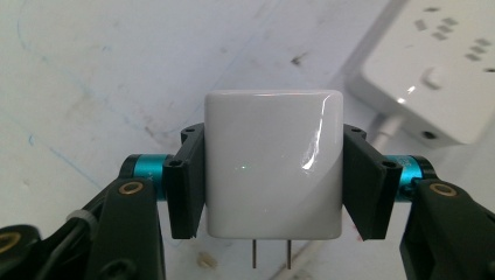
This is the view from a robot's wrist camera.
Answer: to be horizontally centred in the photo, the power strip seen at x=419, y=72 moves left.
Pushing the glossy white plug adapter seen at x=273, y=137 to the power strip moves it, in depth from the camera, farther
Moving the glossy white plug adapter over to the power strip requires a horizontal shift in the frame to the right.
The way the glossy white plug adapter must go, vertically in the frame, to land at the power strip is up.
